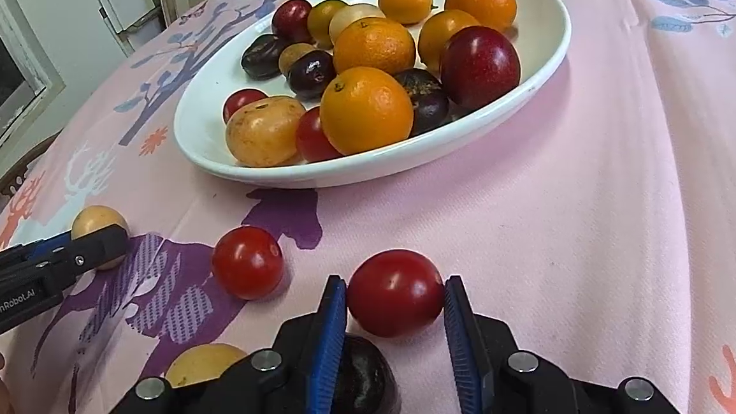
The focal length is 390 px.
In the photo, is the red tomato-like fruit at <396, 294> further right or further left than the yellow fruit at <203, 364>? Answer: right
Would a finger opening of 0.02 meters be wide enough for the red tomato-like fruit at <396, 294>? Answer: no
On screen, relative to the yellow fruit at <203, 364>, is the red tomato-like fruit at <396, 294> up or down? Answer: up
